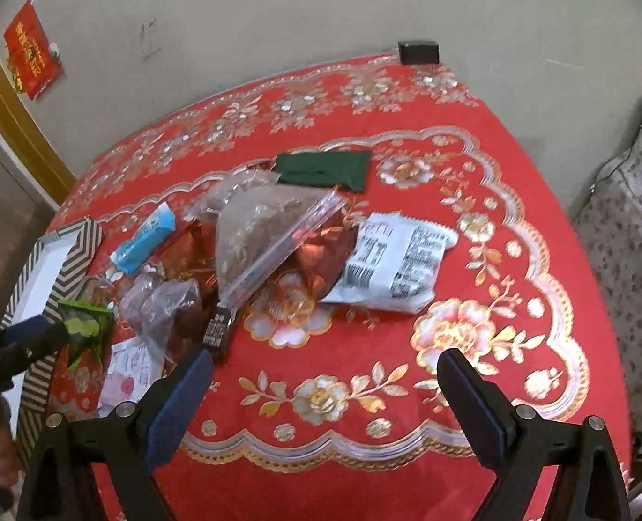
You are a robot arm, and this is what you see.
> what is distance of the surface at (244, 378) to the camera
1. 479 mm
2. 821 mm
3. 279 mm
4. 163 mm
4
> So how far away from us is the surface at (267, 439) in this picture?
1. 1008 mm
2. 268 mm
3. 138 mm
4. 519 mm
3
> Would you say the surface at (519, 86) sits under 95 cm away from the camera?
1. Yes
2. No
1
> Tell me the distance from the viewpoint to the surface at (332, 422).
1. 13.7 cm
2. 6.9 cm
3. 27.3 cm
1
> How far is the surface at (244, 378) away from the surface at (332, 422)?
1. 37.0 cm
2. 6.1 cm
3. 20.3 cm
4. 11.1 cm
2
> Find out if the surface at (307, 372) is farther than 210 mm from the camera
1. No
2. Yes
1
